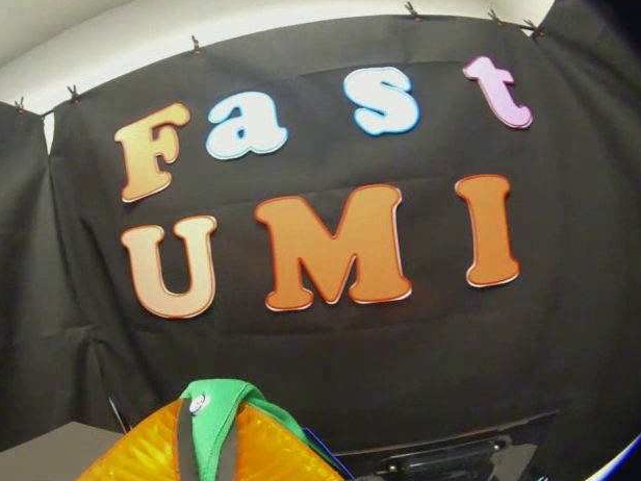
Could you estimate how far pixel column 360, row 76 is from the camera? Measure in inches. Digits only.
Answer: 38.2
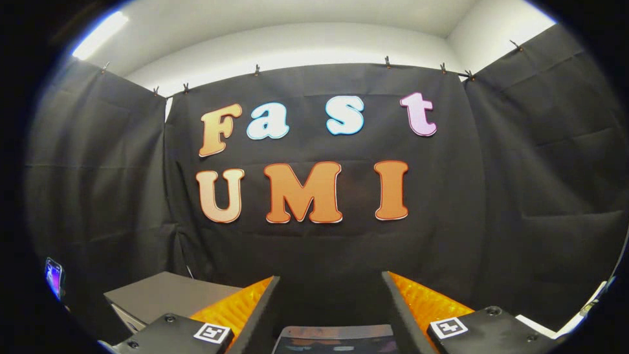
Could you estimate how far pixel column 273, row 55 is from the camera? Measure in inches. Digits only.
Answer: 53.6
